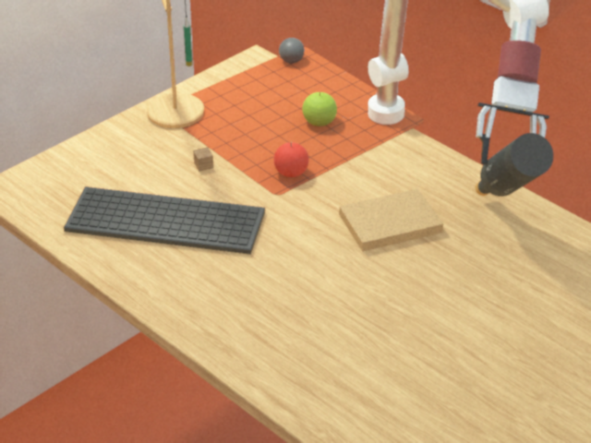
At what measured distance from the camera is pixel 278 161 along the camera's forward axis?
264.5cm

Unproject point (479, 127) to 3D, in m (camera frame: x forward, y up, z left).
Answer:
(2.460, 0.169, -0.333)

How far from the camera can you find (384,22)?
2.685 metres

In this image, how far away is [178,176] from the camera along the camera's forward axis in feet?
8.799

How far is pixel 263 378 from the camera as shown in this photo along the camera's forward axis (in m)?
2.241

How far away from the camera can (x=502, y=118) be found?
4.437 m

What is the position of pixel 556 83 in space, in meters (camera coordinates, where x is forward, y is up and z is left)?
(4.602, 0.467, -0.882)

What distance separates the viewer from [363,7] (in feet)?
16.434

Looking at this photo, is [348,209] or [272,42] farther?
[272,42]

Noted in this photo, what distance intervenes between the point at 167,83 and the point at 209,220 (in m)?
0.819

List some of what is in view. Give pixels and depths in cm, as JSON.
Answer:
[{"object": "ball", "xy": [291, 50], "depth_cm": 297.0}, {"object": "marker", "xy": [187, 42], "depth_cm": 258.1}]

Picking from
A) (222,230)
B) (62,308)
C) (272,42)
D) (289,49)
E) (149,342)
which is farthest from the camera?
(272,42)

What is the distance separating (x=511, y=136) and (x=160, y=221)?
2065 mm

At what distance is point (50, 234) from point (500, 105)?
2.836 feet

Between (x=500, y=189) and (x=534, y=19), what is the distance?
0.327 m

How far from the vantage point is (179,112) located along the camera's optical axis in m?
2.834

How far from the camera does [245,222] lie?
2.544 m

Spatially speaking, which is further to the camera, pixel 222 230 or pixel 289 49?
pixel 289 49
